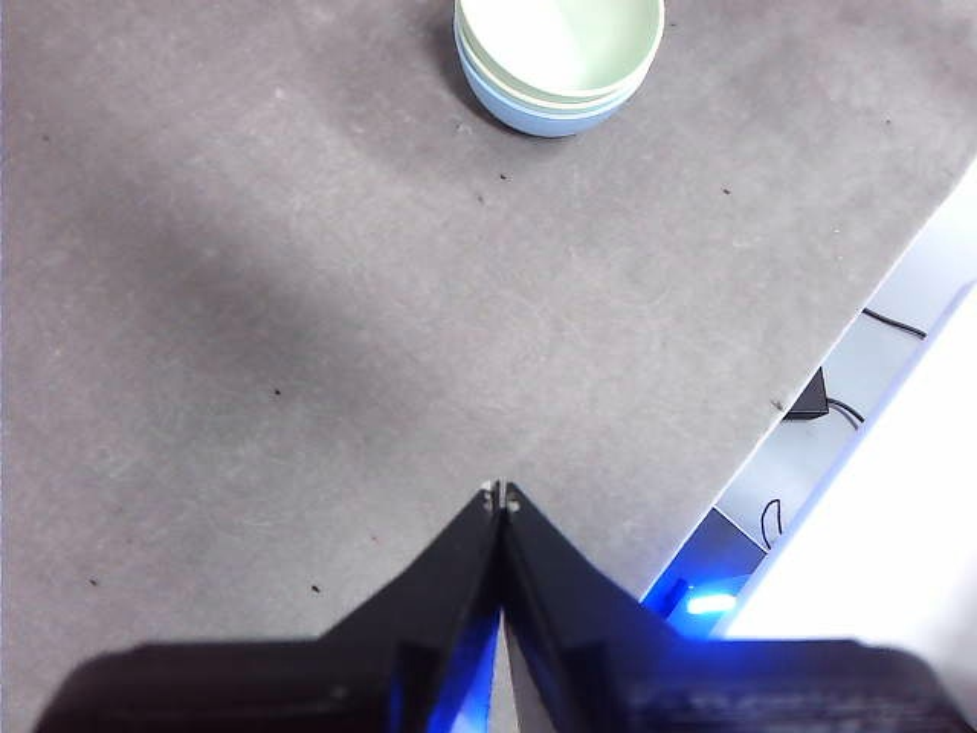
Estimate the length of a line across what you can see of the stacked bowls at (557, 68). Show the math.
True size ≈ 12.8 cm
Opposite edges: (461, 68), (649, 68)
Apparent size = 649 - 461 = 188 px
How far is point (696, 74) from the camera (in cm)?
54.8
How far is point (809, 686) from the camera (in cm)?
5.3
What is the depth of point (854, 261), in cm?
51.4
